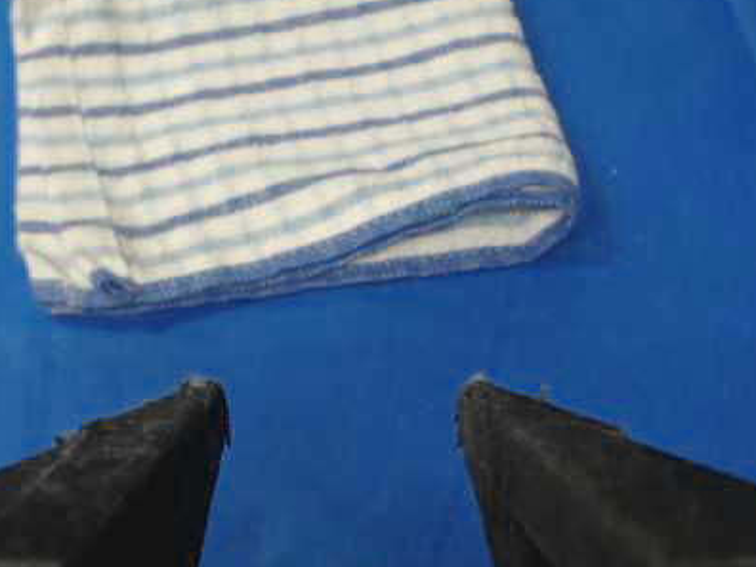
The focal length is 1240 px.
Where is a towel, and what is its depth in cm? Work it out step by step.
Position in the image: (291, 119)
Endpoints: (18, 161), (547, 94)
Size in pixels = √((547 - 18)² + (161 - 94)²) = 533 px
Actual size ≈ 18.2 cm
Distance from the camera = focal length × actual size / size in pixels = 1240 × 18.2 / 533 = 42.3 cm
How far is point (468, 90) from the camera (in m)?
0.434
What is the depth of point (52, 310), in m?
0.384
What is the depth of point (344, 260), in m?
0.394
